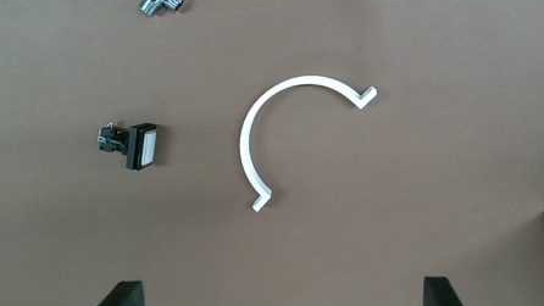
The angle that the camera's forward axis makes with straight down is 14 degrees.
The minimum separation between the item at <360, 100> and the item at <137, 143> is 9.6cm.
